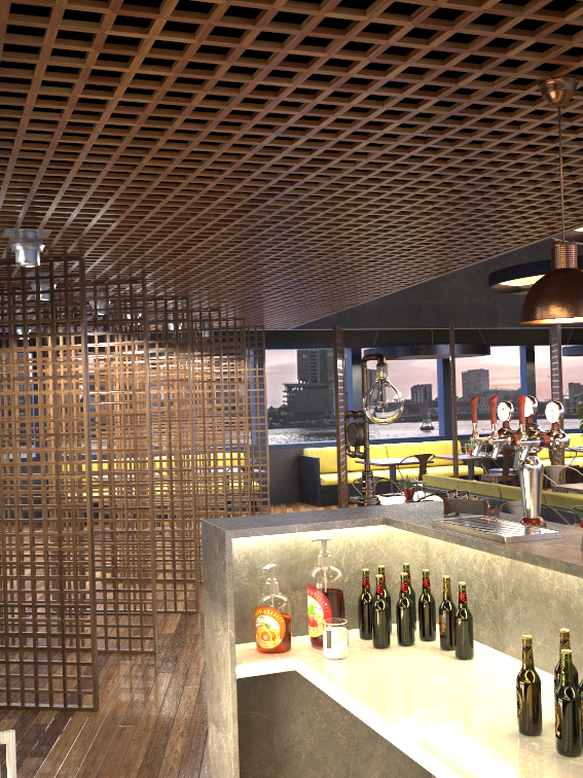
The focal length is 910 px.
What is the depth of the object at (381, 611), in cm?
323.5
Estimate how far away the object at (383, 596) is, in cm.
341.4
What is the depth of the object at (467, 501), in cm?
321.8
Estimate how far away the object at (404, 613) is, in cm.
325.6
